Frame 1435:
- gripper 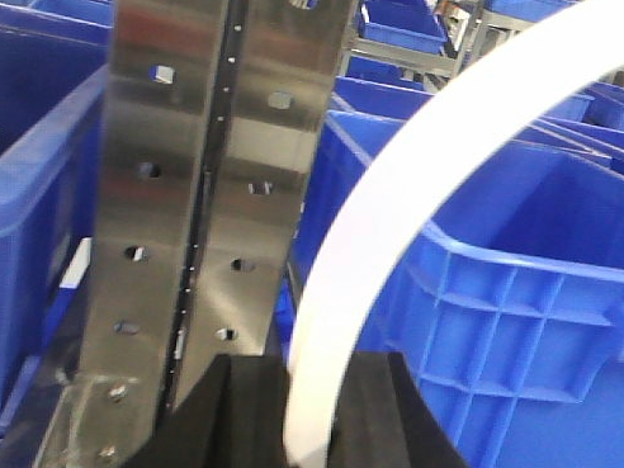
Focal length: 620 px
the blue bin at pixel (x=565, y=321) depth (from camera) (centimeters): 33.9
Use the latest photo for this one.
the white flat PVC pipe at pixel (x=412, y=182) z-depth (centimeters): 9.4
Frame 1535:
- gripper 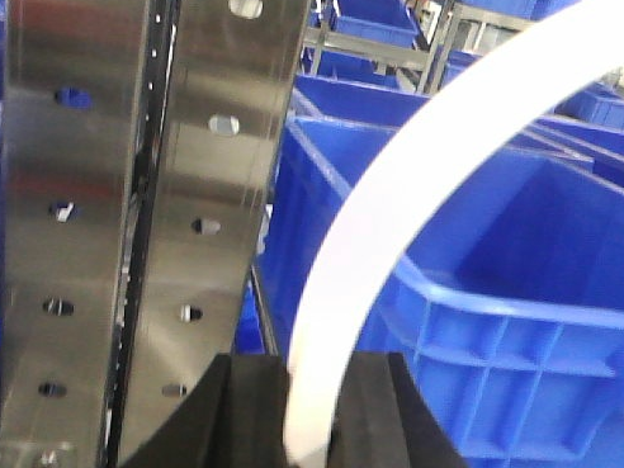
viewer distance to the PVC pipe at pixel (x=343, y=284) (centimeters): 9.7
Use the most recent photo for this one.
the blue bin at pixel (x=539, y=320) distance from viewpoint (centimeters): 28.1
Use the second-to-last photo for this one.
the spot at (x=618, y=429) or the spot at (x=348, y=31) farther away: spot at (x=618, y=429)
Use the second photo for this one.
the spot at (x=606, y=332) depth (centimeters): 29.3
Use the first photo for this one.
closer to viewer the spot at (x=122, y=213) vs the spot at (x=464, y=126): spot at (x=464, y=126)
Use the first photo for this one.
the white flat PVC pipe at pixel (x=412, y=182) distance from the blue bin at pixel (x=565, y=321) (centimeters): 27.7
